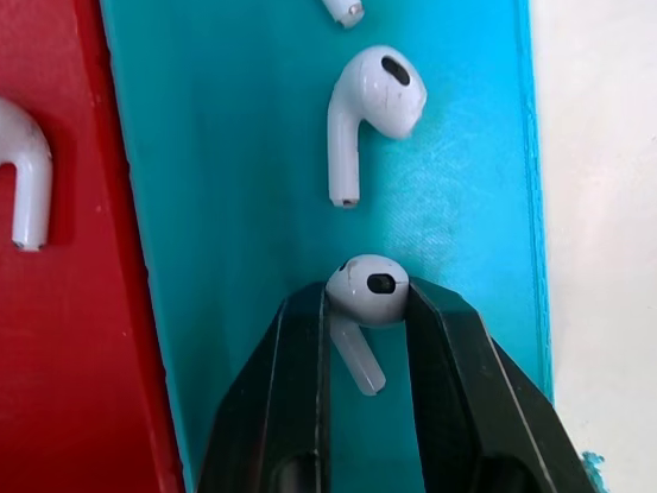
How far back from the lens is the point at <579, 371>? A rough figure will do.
Roughly 117 mm.

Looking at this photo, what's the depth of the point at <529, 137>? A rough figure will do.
Roughly 101 mm from the viewpoint.

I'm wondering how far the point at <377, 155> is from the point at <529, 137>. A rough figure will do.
34 mm or so.

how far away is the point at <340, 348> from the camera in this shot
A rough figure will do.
Roughly 97 mm from the viewpoint.

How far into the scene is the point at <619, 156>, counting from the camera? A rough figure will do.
Maybe 109 mm.

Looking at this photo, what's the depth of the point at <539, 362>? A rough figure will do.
Depth: 112 mm.

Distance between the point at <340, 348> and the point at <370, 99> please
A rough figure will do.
Just about 50 mm.

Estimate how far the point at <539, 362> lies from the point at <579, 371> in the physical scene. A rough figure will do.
The distance is about 14 mm.

